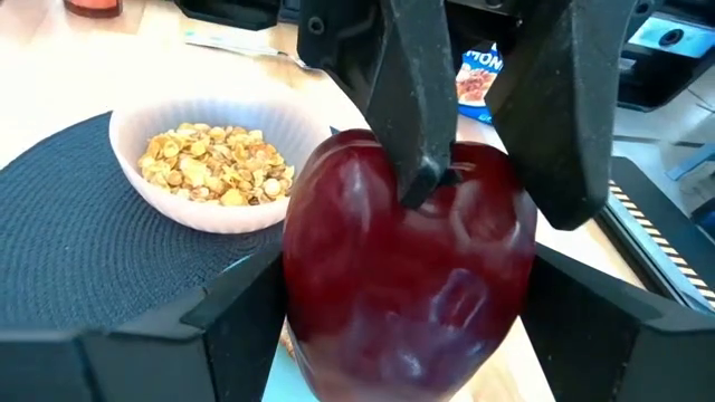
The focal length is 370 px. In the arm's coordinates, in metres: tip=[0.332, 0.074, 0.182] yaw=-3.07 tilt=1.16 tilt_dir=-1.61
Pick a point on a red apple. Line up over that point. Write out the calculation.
Red apple: pixel (408, 278)
Spot straight below the gripper: (390, 259)
Gap right in the image ≈ -0.005 m, ignoring height (the point only appears right of the landing spot because of the viewpoint)
Gap up in the image ≈ -0.022 m
Image right, in the arm's axes = (cos(yaw), sin(yaw)) = (cos(-3.07), sin(-3.07)) = (-0.997, -0.072)
Image up, in the arm's axes = (-sin(yaw), cos(yaw)) = (0.072, -0.997)
Move = gap right · image right + gap up · image up = -0.005 · (-0.997, -0.072) + (-0.022) · (0.072, -0.997) = (0.003, 0.022) m
Target = tip + move = (0.332, 0.074) + (0.003, 0.022) = (0.335, 0.096) m
Length of the move = √(0.003² + 0.022²) = 0.022 m
Lined up before the move (within 0.02 m)? 0.022 ≥ 0.02, so no
